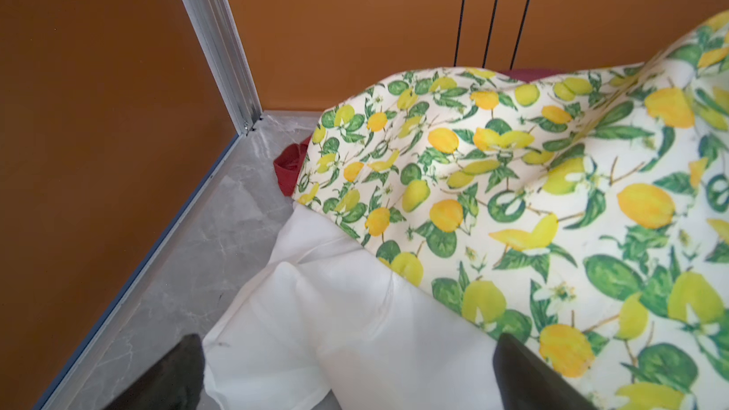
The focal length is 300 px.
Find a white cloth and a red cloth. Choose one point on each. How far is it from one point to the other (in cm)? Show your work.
White cloth: pixel (326, 323), depth ≈ 18.5 cm
Red cloth: pixel (287, 162), depth ≈ 36.5 cm
Offset in the image plane ≈ 12.1 cm
Depth offset = 36.5 - 18.5 = 18.0 cm
Distance = √(offset in the image plane² + depth offset²) = √(12.1² + 18.0²) = 21.7 cm
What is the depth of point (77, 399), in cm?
22.7
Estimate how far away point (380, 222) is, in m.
0.22
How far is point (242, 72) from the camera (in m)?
0.48
